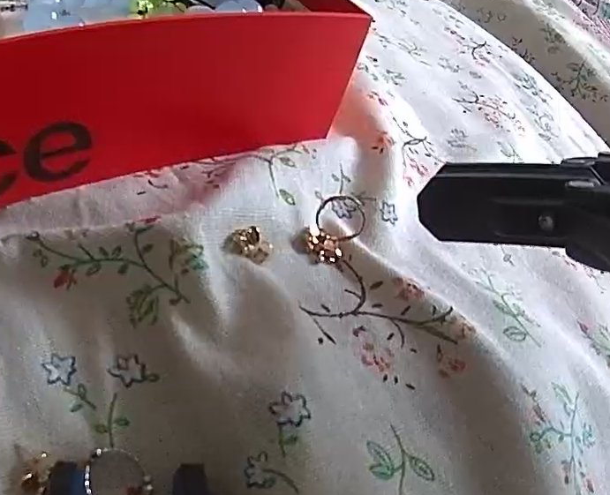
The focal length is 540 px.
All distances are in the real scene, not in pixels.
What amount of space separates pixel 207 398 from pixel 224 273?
3.5 cm

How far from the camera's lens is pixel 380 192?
205 millimetres

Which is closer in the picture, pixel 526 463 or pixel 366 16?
pixel 526 463

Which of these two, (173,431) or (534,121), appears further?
(534,121)

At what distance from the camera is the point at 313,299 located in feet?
0.517

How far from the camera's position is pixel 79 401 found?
0.383 feet

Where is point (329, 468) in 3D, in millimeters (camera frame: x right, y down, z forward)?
(7, 47, 112)

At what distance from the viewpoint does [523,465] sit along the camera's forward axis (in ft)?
0.441

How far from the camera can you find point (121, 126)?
0.505ft

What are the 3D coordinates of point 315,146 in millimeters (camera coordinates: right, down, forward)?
(5, -38, 208)

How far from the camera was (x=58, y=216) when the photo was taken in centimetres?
14.9

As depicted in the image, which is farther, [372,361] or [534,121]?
[534,121]

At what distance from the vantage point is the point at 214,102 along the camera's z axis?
169mm

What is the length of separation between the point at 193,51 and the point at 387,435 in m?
0.116

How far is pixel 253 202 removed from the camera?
0.546 ft

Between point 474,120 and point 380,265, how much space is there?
0.168m

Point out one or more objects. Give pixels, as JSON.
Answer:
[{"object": "gold stud", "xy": [33, 478]}, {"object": "small beaded ring earring", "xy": [115, 484]}]

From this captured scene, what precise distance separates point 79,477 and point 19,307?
0.054 m
